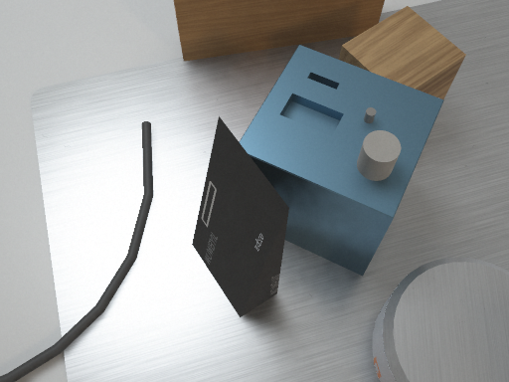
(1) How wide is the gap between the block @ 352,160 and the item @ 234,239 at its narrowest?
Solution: 0.7 centimetres.
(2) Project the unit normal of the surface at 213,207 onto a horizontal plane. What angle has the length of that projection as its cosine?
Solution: 13 deg.
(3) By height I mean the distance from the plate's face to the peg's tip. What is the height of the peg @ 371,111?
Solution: 0.6 centimetres.
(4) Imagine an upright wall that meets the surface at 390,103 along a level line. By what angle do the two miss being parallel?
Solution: 90 deg.
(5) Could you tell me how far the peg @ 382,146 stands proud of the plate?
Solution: 1.6 centimetres.
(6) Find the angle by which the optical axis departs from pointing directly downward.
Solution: 28 deg.
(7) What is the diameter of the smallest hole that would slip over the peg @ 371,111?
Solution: 0.5 centimetres.
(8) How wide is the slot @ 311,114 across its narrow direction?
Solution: 1.5 centimetres.
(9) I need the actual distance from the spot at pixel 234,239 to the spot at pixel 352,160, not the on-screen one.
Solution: 6.7 centimetres.
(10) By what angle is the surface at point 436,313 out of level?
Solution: 0 deg.
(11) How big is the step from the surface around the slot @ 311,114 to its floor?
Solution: 0.6 centimetres.
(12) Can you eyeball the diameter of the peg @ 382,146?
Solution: 1.6 centimetres.
